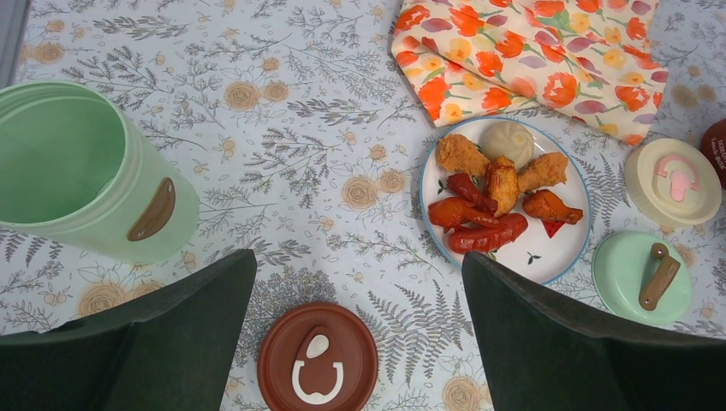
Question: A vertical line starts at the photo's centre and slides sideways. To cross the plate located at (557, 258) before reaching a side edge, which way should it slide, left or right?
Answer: right

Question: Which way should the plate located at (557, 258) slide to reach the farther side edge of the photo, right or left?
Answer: left

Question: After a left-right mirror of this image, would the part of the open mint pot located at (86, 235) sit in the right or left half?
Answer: right

